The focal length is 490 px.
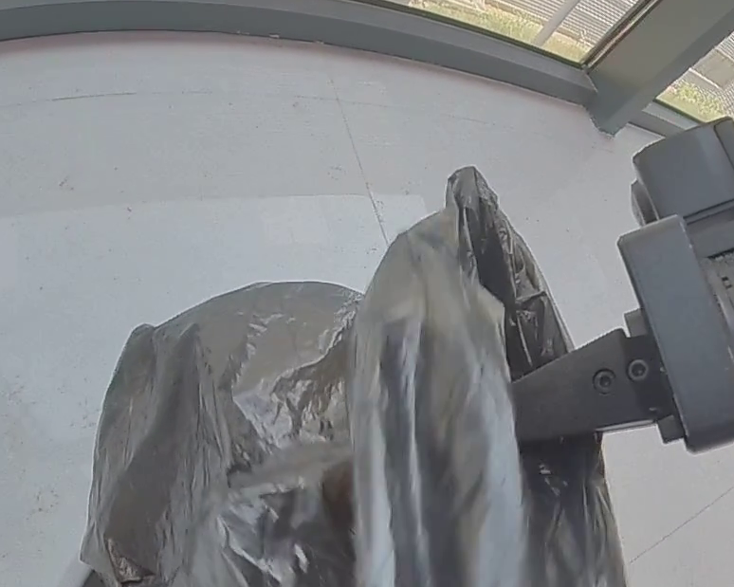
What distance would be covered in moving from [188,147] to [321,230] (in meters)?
0.187

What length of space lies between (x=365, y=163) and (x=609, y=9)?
0.641 metres

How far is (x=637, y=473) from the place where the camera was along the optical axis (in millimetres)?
597

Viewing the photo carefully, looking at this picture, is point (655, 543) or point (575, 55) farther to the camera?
point (575, 55)

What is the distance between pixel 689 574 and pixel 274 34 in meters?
1.012

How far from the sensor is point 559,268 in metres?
0.734

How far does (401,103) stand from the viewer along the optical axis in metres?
0.772

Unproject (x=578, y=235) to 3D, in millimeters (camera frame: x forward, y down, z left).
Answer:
(790, -111, -345)

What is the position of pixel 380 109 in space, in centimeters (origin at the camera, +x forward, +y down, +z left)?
(74.7, -27.1, -1.1)

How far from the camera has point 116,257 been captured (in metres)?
0.508

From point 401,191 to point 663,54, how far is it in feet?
2.090

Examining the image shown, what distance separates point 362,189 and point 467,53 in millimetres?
374

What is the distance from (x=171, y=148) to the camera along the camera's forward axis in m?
0.590

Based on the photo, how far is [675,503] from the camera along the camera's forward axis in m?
0.597

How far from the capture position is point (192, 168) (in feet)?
1.928

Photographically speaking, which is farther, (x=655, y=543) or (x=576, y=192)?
(x=576, y=192)

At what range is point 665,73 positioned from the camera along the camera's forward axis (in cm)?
85.7

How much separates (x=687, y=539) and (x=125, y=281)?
820 mm

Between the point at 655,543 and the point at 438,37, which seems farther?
the point at 438,37

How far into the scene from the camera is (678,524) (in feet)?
1.893

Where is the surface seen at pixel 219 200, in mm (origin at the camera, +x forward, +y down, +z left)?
(579, -106, 165)
